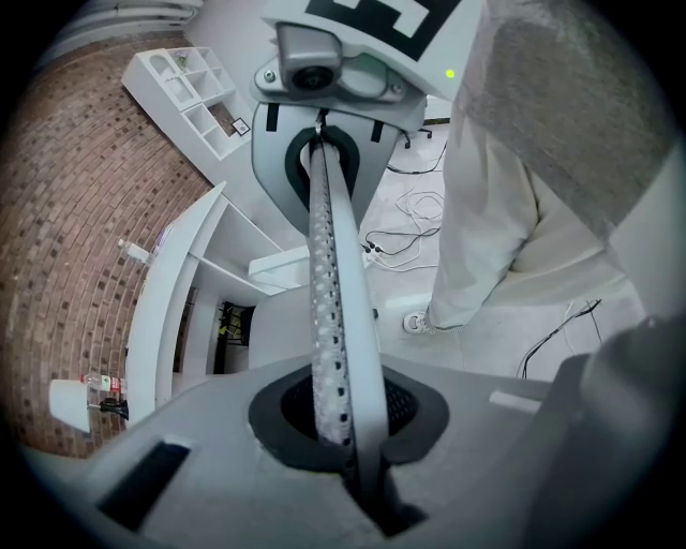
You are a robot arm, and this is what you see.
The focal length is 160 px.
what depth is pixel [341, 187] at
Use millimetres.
Pixel [341, 187] sits about 92mm away.

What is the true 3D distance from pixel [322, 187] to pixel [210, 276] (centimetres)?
Estimated: 81.8cm.

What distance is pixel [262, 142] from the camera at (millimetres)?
The camera is 75mm from pixel [262, 142].

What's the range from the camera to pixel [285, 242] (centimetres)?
137.1cm, roughly.

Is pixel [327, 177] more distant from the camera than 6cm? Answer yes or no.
Yes.

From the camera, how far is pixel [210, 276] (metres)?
Somewhere near 0.636m.

